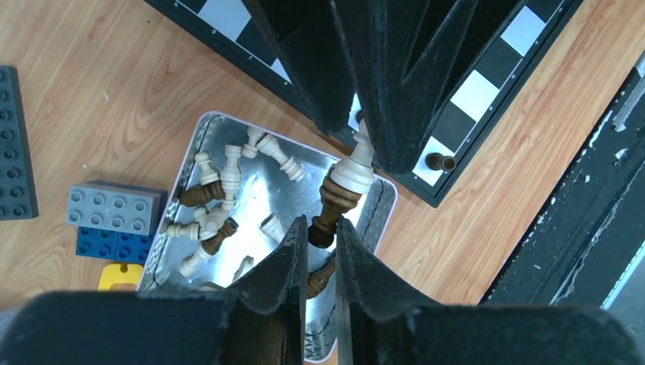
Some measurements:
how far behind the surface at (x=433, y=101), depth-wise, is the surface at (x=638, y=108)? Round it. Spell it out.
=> Twenty-five centimetres.
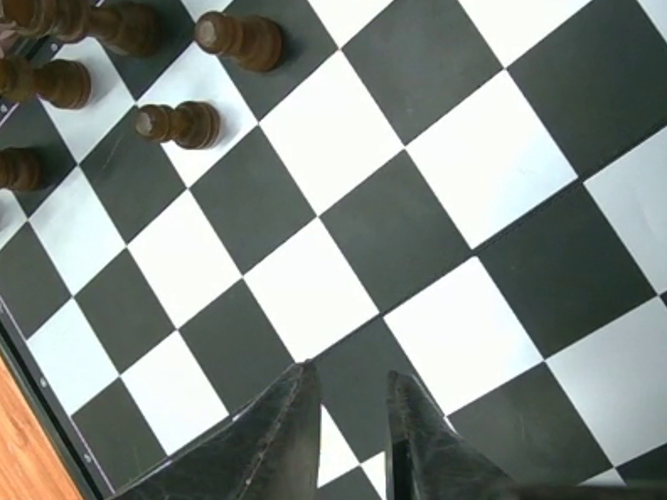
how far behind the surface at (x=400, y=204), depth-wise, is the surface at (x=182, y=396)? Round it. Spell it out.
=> Five centimetres.
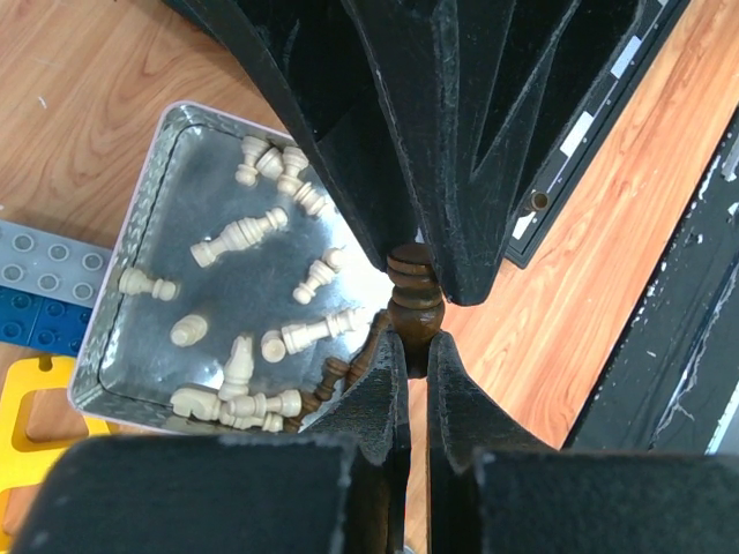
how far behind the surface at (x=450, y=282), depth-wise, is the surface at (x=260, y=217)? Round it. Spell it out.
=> Twenty centimetres.
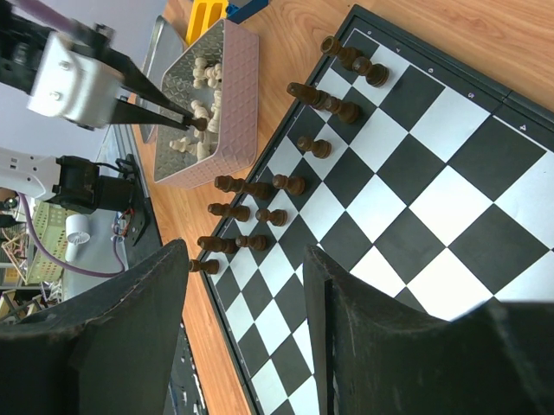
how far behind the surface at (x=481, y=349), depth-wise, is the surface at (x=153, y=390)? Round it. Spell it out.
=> Six centimetres.
